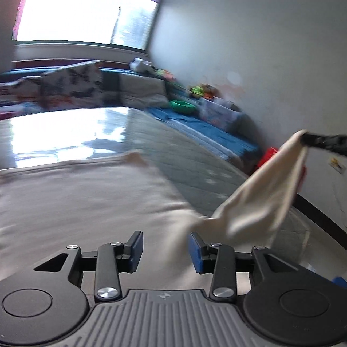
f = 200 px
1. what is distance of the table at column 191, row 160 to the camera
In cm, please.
44.7
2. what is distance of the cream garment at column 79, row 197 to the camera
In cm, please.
24.1
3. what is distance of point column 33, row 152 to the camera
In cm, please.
30.7
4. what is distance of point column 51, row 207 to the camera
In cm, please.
21.1
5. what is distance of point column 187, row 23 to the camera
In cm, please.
221.4
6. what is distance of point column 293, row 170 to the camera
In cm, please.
23.8
